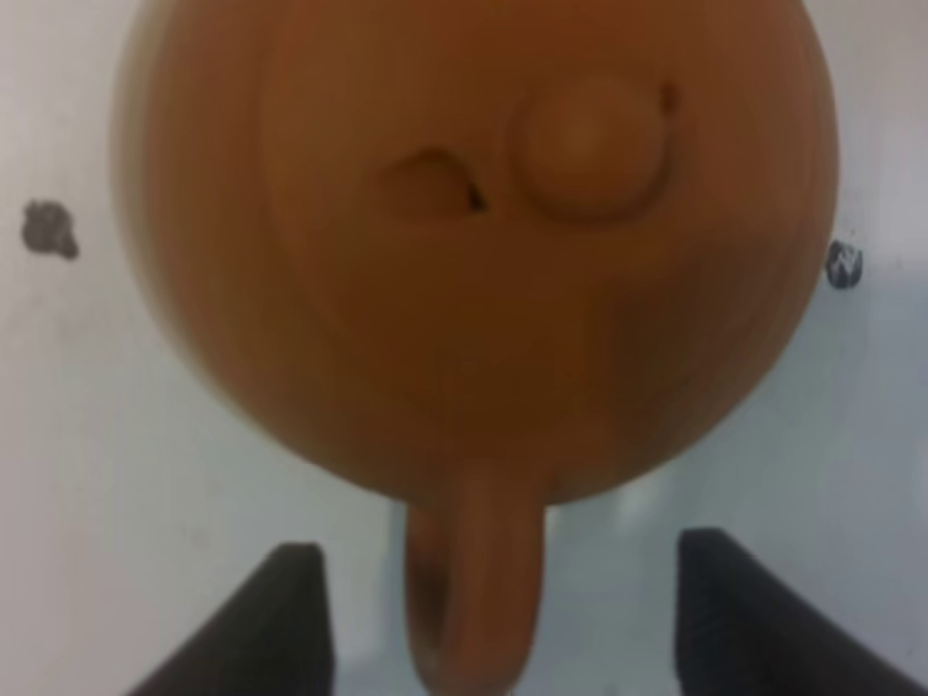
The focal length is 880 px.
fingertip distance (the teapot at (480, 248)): 5.3 cm
